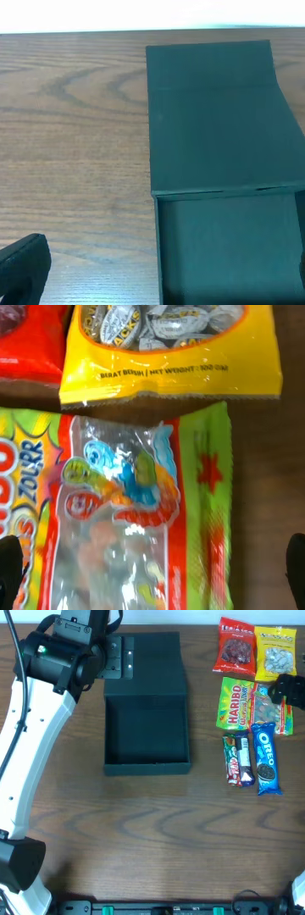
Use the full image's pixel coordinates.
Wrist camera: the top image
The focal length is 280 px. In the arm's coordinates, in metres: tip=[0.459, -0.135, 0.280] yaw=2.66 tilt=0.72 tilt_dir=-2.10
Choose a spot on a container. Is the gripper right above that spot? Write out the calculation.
Container: pixel (230, 145)
Spot straight below the gripper: (162, 232)
Offset right in the picture ~ 0.083 m
Offset up in the picture ~ 0.107 m
Picture right, in the arm's axes = (cos(yaw), sin(yaw)) = (cos(2.66), sin(2.66)) = (-0.886, 0.463)
Picture up, in the arm's axes = (-sin(yaw), cos(yaw)) = (-0.463, -0.886)
Move = offset right * picture right + offset up * picture up = 0.083 * (-0.886, 0.463) + 0.107 * (-0.463, -0.886) = (-0.123, -0.056) m
New position = tip + move = (0.459, -0.135) + (-0.123, -0.056) = (0.336, -0.191) m
Length of the move = sqrt((-0.123)**2 + (-0.056)**2) = 0.135 m
Lined up (within 0.02 m)? 0.135 >= 0.02, so no
